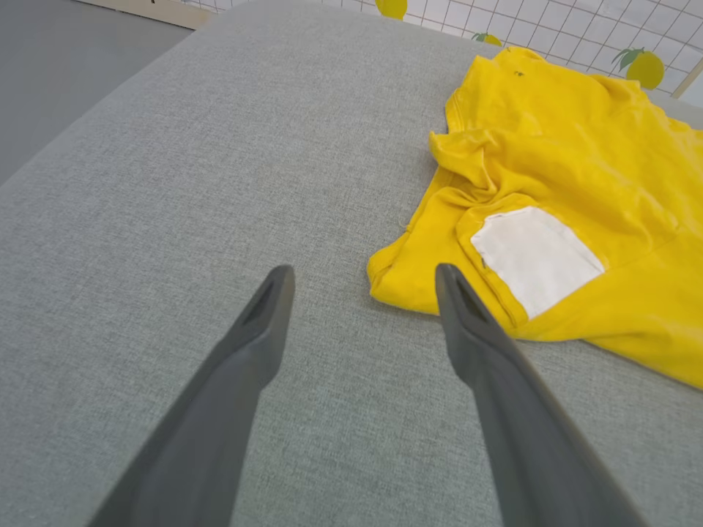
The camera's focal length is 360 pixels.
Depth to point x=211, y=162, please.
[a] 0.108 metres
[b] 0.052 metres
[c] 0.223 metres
[c] 0.223 metres
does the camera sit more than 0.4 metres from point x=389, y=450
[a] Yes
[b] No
[b] No
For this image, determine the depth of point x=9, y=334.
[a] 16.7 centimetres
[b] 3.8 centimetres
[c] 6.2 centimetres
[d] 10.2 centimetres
[a] 16.7 centimetres
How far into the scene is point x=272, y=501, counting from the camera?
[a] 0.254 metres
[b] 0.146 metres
[b] 0.146 metres
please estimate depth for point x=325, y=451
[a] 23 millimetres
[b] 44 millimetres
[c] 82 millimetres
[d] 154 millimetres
[d] 154 millimetres
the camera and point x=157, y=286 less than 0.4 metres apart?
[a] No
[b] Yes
[b] Yes
